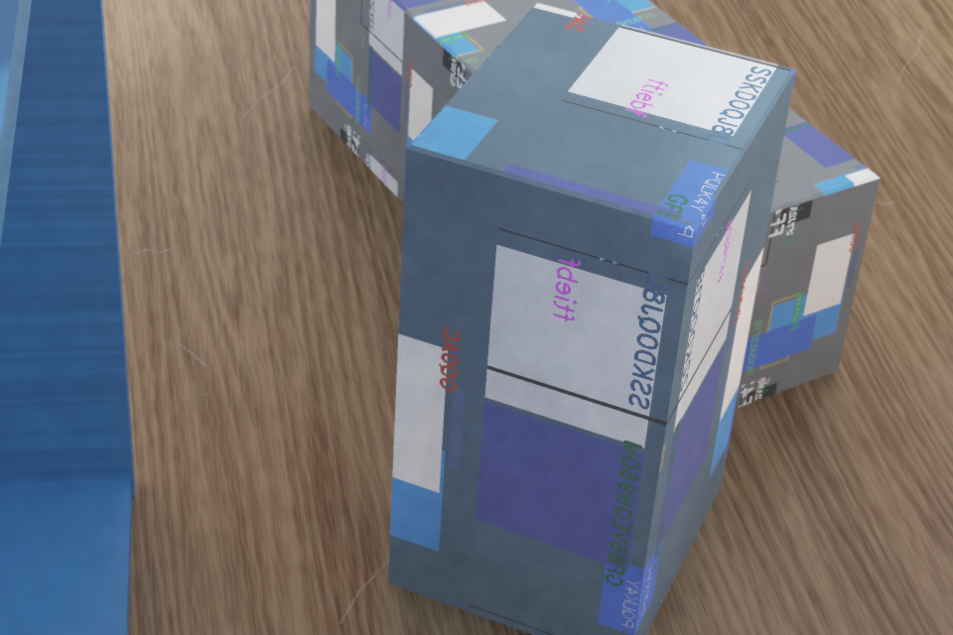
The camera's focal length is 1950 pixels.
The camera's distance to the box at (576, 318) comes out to 0.417 meters.
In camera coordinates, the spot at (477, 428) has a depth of 0.447 meters.
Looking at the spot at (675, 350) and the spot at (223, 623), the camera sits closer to the spot at (675, 350).
